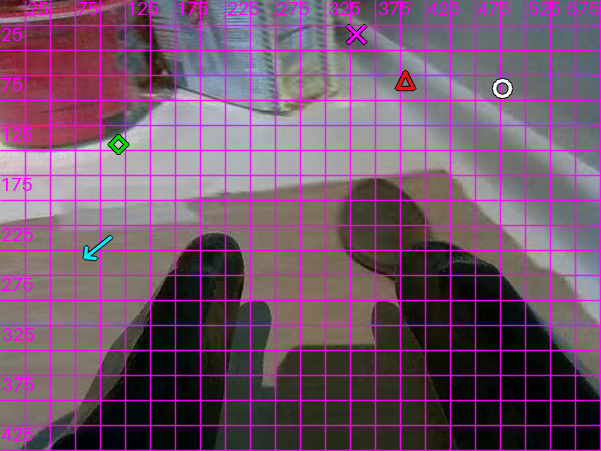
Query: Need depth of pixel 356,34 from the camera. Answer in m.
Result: It's 0.407 metres away.
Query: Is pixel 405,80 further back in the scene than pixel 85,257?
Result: Yep.
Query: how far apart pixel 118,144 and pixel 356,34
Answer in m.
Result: About 0.247 metres.
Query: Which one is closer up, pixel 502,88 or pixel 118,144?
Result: Should be pixel 502,88.
